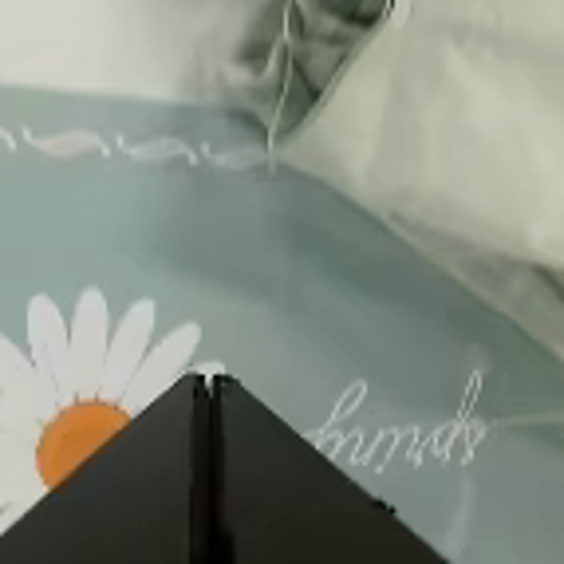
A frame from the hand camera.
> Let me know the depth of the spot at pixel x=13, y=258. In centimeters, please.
It's 31.8cm away.
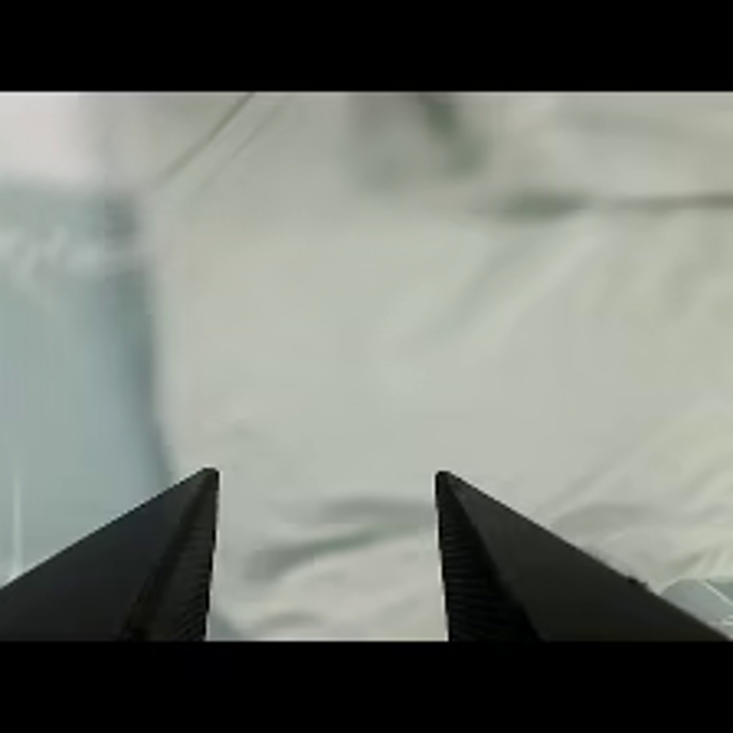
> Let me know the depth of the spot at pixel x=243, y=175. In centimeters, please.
It's 19.9cm away.
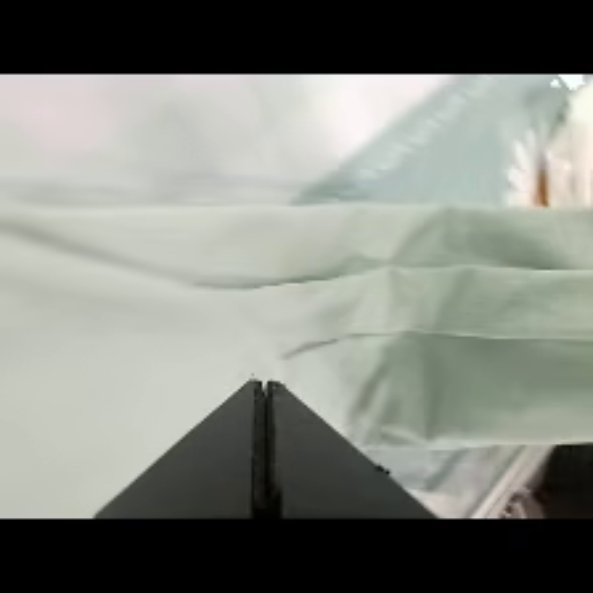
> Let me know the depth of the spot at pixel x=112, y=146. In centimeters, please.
It's 28.9cm away.
